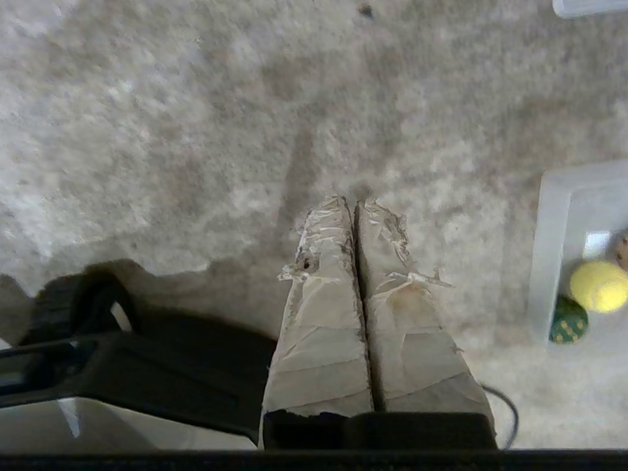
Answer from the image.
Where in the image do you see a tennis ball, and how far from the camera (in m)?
(x=600, y=286), 0.535 meters

